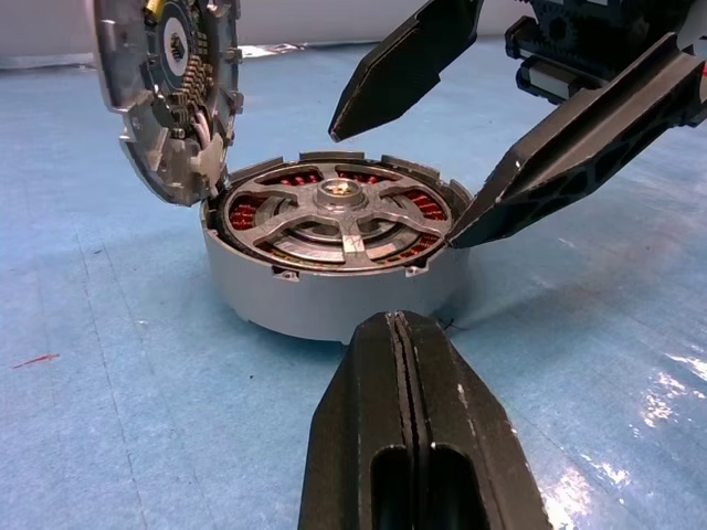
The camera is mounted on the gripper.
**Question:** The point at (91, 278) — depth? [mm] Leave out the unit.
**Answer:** 174

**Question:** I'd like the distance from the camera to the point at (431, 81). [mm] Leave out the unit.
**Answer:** 173

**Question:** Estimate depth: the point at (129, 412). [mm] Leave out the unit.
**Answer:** 125

